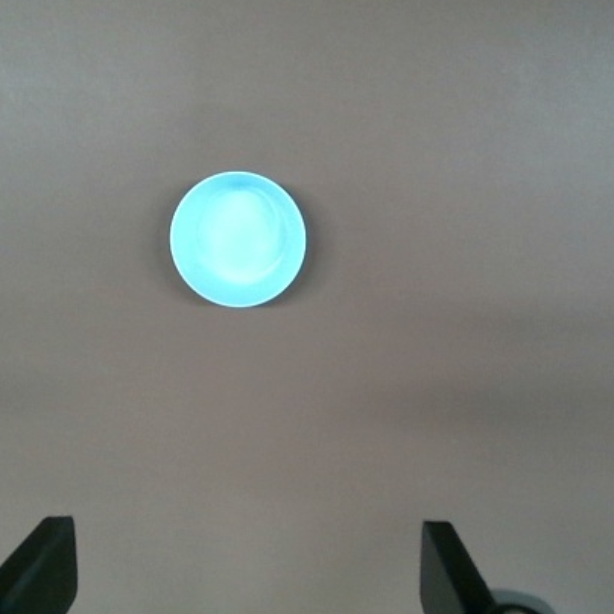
in-plane offset from the tool axis to the blue bowl near (239, 239) (centimetres; positive means left and down) ... 3.6, -9.0
the blue bowl near (239, 239) distance along gripper axis (centimetres) ... 41.0
